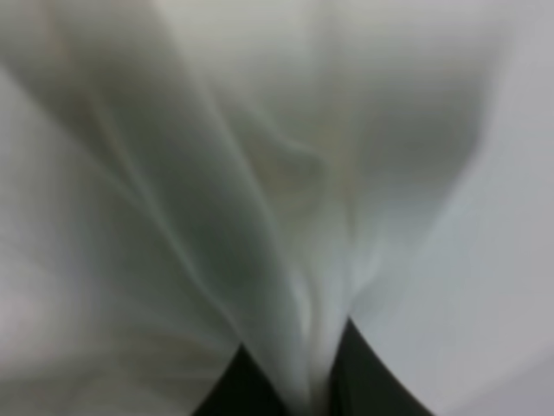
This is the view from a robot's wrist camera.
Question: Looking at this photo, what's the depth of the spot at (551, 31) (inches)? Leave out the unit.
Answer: 5.9

